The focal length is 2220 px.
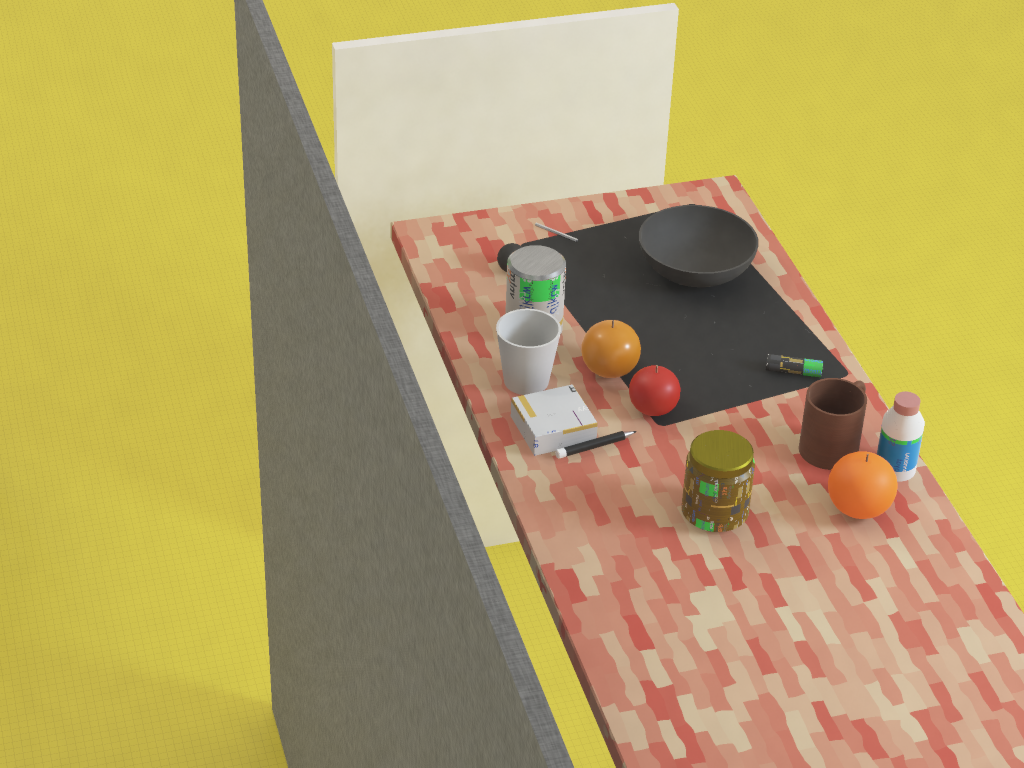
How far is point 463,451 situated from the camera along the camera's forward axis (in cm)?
374.0

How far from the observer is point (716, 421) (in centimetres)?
272.4

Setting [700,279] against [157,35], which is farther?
[157,35]

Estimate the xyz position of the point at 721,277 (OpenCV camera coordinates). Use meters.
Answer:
(0.273, -0.139, 2.890)

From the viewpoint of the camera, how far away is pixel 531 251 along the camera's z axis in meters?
2.803

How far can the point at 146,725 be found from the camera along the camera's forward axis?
354.3 centimetres

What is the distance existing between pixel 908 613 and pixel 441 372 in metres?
1.306

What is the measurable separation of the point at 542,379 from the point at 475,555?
82.9cm

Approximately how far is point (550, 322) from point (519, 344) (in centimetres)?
5.4

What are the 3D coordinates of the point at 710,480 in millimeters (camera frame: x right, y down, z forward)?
(225, 109, 2515)

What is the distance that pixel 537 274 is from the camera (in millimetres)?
2765

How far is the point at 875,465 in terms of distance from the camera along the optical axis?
255.6 cm

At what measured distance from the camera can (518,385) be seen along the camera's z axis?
2743mm

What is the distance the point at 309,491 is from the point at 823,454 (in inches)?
25.35

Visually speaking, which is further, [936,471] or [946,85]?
[946,85]

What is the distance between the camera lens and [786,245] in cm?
464.4

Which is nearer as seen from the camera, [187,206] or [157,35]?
[187,206]
